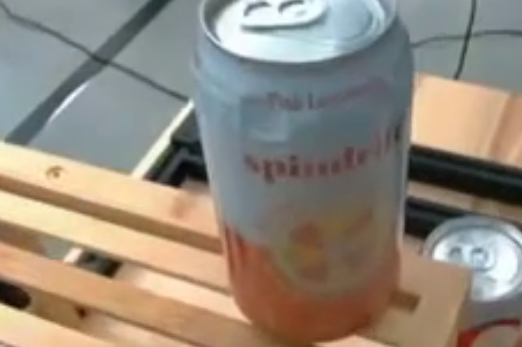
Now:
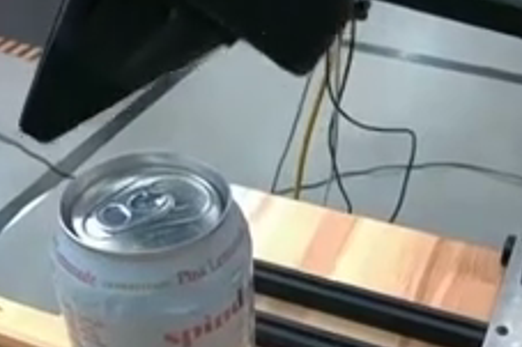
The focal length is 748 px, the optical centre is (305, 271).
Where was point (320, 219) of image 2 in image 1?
hidden
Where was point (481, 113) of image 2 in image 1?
out of view
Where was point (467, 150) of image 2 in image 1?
out of view
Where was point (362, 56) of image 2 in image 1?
out of view
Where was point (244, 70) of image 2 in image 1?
out of view
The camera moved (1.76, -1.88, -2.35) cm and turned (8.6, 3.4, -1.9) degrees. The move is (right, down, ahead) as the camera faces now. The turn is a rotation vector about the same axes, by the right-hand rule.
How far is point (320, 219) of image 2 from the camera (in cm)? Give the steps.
In image 1: hidden, so can't triangulate
Estimated depth: about 69.0 cm
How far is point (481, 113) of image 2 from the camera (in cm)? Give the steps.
In image 1: out of view, so can't triangulate
Estimated depth: about 252.4 cm
